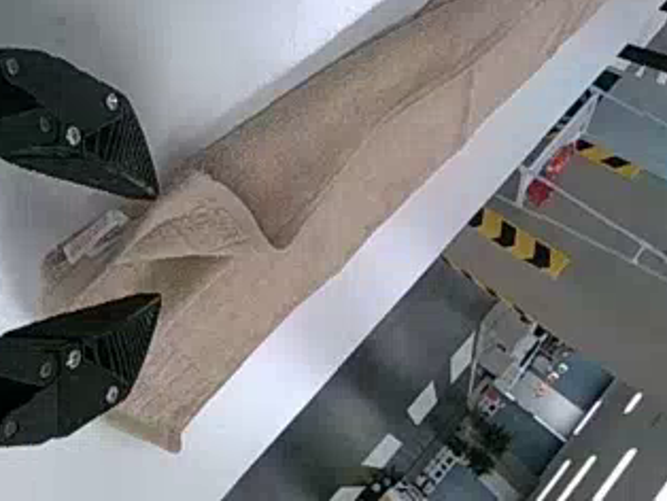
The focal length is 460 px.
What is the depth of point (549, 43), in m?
0.51
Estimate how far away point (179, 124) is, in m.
0.29
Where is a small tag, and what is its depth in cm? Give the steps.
Position in the image: (88, 243)
Edges: (68, 258), (126, 215)
Size in pixels = √((126 - 68)² + (258 - 215)²) = 72 px
Actual size ≈ 4.2 cm
Distance from the camera = focal length × actual size / size in pixels = 460 × 4.2 / 72 = 26.8 cm
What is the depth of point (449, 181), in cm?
58.2
